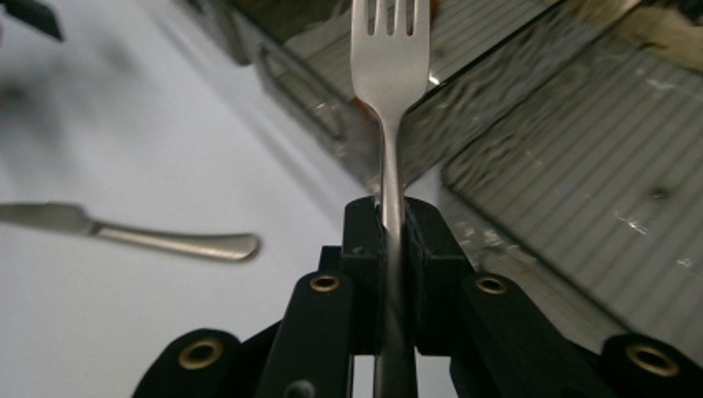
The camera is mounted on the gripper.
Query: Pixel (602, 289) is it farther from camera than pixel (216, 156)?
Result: no
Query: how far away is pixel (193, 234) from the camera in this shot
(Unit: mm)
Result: approx. 231 mm
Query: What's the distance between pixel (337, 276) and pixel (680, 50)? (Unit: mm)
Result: approx. 333 mm
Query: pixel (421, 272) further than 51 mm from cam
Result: yes
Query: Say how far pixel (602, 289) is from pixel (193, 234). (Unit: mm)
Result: approx. 241 mm
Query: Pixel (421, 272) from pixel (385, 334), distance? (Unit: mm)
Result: approx. 17 mm
